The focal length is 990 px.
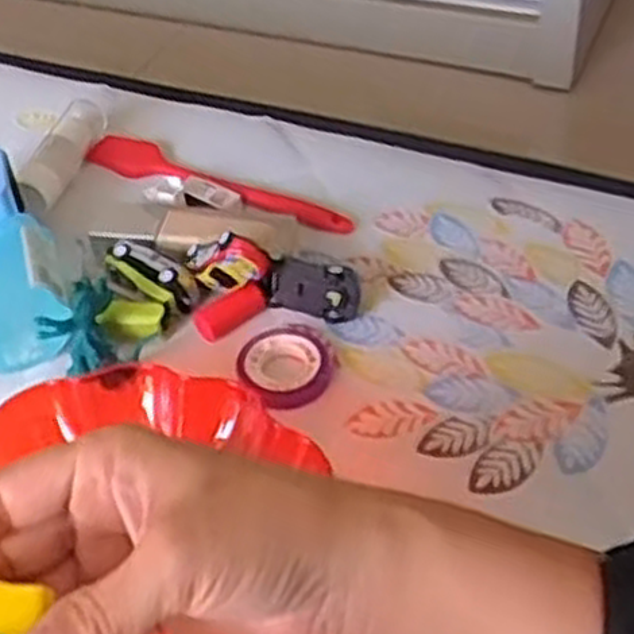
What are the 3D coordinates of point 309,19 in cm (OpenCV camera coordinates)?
(-0.9, -44.8, 145.8)

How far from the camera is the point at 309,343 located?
54.9cm

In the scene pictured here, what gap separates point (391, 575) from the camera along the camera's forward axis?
0.308 m

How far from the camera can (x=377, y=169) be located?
669 mm

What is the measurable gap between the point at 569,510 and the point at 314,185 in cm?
27.7

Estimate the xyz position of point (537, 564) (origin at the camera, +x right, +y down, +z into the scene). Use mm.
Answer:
(63, 71, 316)

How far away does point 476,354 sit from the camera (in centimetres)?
54.1

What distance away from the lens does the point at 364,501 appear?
31.2cm

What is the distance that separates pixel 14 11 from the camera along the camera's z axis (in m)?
1.741

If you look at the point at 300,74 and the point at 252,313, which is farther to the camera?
the point at 300,74

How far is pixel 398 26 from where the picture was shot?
141.2cm

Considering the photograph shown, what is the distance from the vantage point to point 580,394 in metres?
0.518

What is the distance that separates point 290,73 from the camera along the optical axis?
1.613 m

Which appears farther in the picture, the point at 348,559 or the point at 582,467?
the point at 582,467

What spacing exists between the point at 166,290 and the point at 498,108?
108.5 centimetres

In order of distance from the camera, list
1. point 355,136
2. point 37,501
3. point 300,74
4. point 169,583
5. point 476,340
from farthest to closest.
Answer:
1. point 300,74
2. point 355,136
3. point 476,340
4. point 37,501
5. point 169,583

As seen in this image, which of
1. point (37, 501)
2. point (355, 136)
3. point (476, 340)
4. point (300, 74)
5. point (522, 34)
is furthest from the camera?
point (300, 74)

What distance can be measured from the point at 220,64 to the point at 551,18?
23.23 inches

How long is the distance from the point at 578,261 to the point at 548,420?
115mm

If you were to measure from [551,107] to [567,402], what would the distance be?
105.6cm

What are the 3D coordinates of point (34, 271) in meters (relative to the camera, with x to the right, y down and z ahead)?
(-0.157, -0.025, 0.540)

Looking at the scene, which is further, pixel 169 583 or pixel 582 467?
pixel 582 467

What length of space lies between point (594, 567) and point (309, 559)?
8.7 cm
